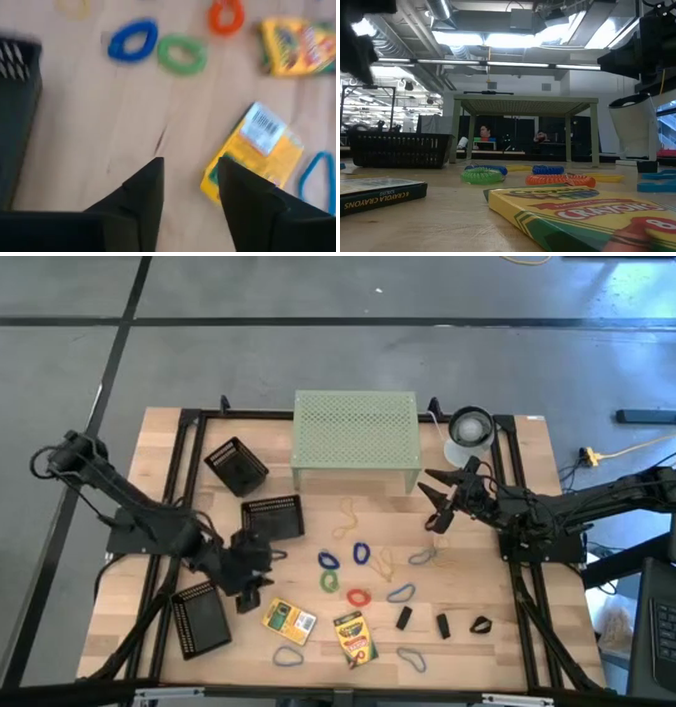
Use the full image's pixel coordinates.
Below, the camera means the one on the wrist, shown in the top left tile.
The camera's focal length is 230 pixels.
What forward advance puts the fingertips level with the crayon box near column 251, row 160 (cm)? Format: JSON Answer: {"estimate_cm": 10.0}
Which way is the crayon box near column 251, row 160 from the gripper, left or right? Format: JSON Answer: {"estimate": "right"}
